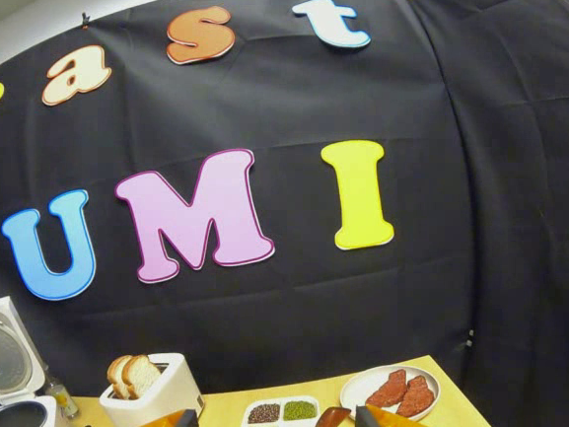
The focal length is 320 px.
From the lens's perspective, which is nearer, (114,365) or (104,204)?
(114,365)

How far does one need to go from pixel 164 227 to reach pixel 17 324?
0.437 meters

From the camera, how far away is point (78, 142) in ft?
2.315

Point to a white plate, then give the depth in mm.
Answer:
(358, 390), 533 mm

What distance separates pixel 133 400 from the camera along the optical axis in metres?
0.405

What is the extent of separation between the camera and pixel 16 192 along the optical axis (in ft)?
2.153

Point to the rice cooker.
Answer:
[10,423]

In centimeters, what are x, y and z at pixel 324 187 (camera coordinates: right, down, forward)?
(9.9, -7.3, 77.2)

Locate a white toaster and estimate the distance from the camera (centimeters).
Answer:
[153,391], 43.7 centimeters

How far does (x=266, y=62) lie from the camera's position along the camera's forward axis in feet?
2.584

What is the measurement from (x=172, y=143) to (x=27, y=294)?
0.651 meters

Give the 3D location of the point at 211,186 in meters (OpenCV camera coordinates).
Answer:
(-0.173, -0.076, 0.744)

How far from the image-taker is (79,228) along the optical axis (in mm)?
702

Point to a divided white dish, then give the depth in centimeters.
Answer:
[280, 421], 47.1 centimeters

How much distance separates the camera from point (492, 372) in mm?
677

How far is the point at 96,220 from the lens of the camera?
0.712 m

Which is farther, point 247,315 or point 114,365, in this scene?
point 247,315

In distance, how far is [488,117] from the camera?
0.724 meters

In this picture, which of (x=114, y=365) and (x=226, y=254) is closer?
(x=114, y=365)

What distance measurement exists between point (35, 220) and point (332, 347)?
921 mm

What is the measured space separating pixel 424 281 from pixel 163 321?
2.336 feet
